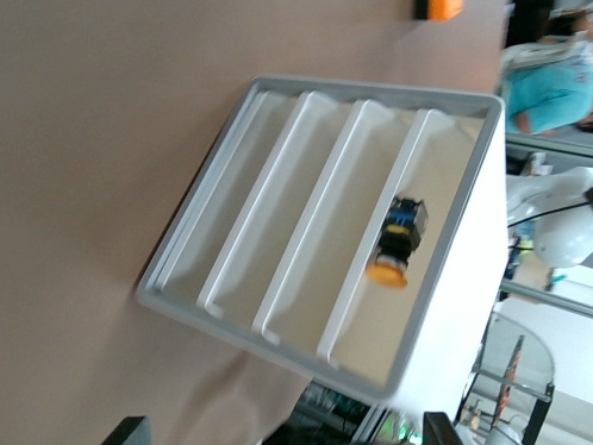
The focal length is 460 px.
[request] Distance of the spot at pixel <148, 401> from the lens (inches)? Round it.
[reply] 21 inches
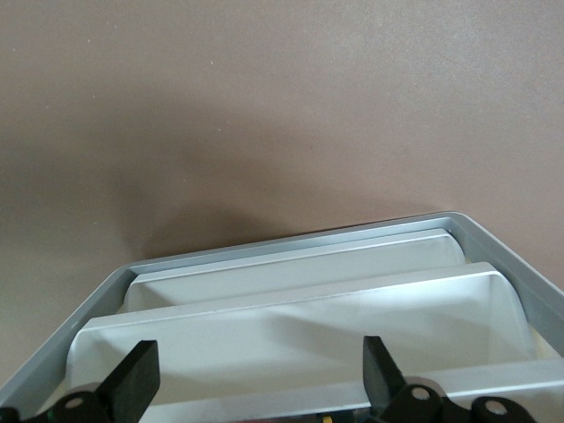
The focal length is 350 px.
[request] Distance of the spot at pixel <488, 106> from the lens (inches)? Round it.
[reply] 9 inches
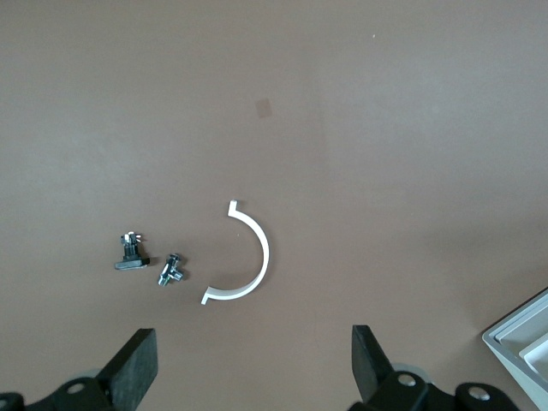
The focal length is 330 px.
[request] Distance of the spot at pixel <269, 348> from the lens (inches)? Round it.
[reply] 24 inches
